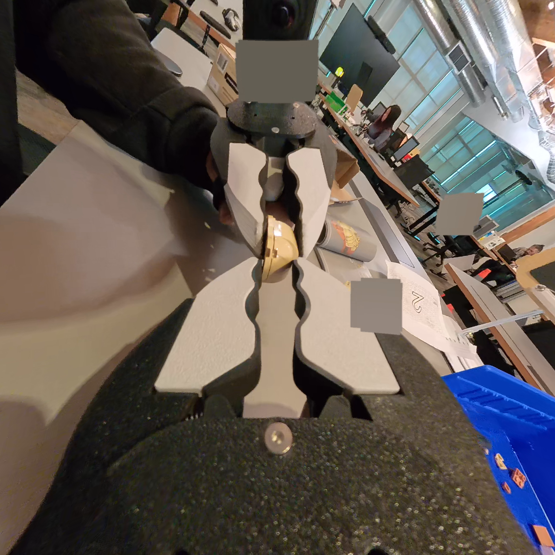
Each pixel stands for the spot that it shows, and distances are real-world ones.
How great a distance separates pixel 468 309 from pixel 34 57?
78.44 inches

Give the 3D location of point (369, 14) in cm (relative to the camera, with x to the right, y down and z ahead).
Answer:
(195.4, -557.5, 492.7)

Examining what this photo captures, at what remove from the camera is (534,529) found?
26.7 cm

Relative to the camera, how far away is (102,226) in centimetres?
18.7

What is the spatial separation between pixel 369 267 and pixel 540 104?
281.79 inches

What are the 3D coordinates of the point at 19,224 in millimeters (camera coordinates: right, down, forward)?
(-171, -35, 154)

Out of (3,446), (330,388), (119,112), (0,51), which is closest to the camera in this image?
(330,388)

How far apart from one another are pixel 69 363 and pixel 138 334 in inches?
1.44

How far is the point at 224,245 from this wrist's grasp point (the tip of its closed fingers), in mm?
127

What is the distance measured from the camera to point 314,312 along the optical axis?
0.09 metres

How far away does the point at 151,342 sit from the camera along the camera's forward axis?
0.07m

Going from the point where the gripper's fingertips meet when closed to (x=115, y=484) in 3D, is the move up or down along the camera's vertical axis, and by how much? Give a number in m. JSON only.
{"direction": "down", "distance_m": 0.048}

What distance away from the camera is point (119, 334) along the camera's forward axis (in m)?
0.15

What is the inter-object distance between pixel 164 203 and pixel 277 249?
6.58 inches

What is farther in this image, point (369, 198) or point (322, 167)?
point (369, 198)

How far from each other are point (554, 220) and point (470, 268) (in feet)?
10.98

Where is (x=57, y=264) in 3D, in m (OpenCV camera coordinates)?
(-0.146, -0.009, 0.154)

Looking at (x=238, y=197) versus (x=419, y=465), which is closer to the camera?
(x=419, y=465)

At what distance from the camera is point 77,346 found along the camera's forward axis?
0.14 meters

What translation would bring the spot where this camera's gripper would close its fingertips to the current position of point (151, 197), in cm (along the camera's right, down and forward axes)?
(-12.6, -7.1, 8.9)

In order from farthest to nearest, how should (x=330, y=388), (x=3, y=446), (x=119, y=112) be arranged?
1. (x=119, y=112)
2. (x=3, y=446)
3. (x=330, y=388)

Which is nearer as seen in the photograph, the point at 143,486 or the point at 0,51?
the point at 143,486

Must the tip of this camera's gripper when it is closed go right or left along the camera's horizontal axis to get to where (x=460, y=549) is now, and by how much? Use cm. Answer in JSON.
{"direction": "right", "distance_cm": 2.9}

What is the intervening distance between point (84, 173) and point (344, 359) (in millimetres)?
260

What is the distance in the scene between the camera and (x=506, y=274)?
181.13 inches

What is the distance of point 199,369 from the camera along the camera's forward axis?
68 mm

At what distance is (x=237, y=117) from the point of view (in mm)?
179
